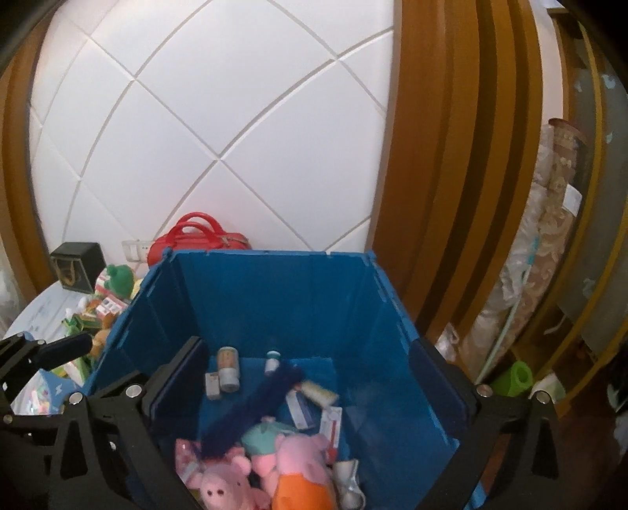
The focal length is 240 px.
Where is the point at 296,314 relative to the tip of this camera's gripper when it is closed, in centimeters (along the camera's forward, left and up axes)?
(37.2, 2.9, -6.3)

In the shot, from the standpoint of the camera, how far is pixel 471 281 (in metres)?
0.64

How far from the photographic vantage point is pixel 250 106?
50.0 cm

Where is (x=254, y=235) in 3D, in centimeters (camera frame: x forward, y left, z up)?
(69.4, 16.1, 9.3)

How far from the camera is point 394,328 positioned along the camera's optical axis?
303 millimetres

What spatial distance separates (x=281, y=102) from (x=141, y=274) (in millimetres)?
738

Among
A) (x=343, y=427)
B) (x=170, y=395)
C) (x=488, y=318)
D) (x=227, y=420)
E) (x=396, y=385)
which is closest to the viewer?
(x=170, y=395)

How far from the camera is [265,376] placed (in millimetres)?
511

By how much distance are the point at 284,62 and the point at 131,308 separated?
2.031 ft

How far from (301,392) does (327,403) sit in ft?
0.20

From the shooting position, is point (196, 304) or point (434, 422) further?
point (196, 304)

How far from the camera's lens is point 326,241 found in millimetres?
711

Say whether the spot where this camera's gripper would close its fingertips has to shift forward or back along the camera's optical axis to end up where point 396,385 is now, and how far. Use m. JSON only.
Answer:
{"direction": "forward", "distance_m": 0.143}

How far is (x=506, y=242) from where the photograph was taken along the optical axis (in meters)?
0.55

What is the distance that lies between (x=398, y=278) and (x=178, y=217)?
0.68m

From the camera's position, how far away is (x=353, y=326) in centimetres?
45.7

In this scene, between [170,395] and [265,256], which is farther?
[265,256]

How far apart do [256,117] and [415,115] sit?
1.262 ft

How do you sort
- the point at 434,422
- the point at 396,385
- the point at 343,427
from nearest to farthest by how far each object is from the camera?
1. the point at 434,422
2. the point at 396,385
3. the point at 343,427

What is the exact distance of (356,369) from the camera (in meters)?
0.41

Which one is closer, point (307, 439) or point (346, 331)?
point (307, 439)

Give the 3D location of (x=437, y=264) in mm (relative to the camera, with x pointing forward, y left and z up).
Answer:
(587, -343, 9)

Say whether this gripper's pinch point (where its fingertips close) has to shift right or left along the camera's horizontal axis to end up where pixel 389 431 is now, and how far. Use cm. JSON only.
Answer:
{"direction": "right", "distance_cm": 10.6}

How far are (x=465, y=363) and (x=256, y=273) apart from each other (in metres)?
0.92

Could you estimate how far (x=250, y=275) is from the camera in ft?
1.46

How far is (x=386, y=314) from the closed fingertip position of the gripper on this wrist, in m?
0.23

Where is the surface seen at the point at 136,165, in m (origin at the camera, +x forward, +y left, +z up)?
(0.547, 0.526, 0.308)
